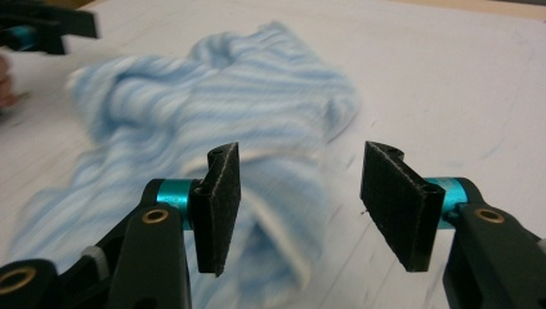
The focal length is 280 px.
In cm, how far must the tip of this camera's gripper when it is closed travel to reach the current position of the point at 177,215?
5.6

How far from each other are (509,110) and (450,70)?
5.6 centimetres

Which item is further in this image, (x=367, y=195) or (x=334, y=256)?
(x=334, y=256)

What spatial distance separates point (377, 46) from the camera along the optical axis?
10.50 inches

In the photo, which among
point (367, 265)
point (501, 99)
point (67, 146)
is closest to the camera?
point (367, 265)

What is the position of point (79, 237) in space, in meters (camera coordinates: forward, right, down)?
(0.182, -0.127, 0.055)

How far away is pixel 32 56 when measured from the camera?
385 millimetres

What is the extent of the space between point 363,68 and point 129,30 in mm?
330

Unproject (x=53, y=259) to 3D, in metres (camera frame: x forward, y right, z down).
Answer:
(0.174, -0.138, 0.066)

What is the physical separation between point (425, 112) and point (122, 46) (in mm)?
358

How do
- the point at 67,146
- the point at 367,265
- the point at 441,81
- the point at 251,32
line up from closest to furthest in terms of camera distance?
the point at 367,265 → the point at 441,81 → the point at 67,146 → the point at 251,32

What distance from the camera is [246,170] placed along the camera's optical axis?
19.2cm

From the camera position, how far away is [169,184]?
0.262 feet

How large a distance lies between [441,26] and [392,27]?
0.045 metres

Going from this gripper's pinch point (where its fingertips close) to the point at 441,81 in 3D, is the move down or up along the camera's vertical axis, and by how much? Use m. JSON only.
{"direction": "up", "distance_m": 0.065}

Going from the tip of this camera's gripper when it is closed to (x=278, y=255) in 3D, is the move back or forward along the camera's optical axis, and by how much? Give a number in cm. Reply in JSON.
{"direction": "forward", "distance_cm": 4.2}

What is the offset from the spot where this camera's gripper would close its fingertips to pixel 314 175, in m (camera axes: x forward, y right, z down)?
(0.071, 0.019, 0.008)

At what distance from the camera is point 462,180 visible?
8.0cm

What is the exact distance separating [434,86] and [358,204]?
0.125 metres

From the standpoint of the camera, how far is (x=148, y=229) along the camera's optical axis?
61mm

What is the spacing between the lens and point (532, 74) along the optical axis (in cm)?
21.2

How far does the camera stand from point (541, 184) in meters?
0.157

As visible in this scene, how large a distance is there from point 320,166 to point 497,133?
0.119 metres

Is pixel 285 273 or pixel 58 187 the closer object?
pixel 285 273

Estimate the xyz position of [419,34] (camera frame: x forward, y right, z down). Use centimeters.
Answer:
(27.0, 14.2, -11.7)

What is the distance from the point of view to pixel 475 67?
0.745 ft

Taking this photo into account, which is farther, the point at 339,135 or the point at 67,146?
the point at 67,146
